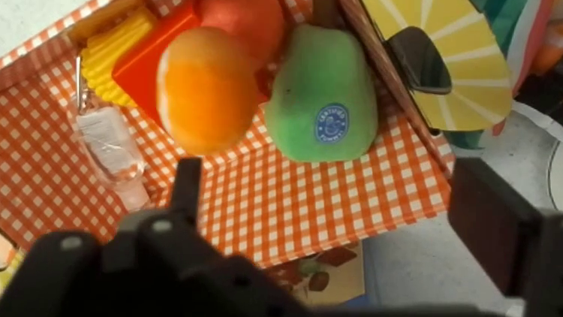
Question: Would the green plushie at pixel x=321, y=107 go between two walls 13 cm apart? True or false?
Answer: true

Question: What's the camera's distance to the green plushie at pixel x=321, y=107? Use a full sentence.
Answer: The camera depth at the green plushie at pixel x=321, y=107 is 29.7 cm.

